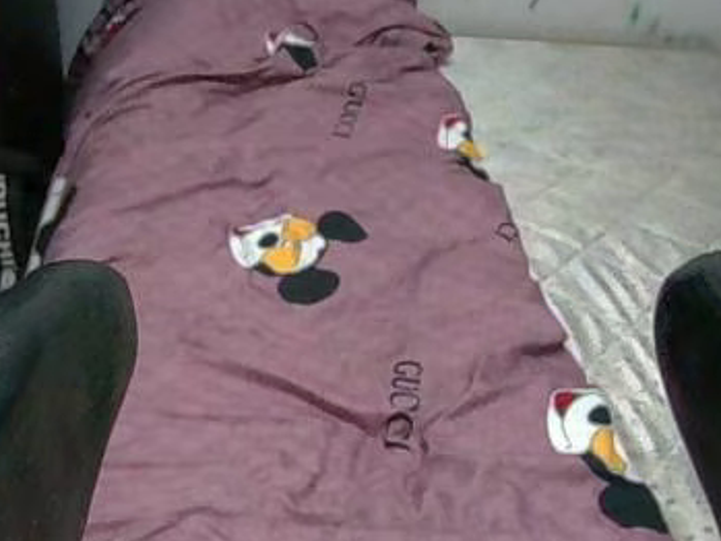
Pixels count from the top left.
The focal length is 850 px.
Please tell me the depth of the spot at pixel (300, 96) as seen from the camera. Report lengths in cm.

103.8 cm

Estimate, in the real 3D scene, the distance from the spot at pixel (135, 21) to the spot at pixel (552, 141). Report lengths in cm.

58.9 cm

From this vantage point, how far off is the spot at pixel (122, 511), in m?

0.525 m

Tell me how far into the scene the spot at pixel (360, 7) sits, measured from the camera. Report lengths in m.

1.208 m

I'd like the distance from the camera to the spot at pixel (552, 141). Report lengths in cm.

109.0 cm

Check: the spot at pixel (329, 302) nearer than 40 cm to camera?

no

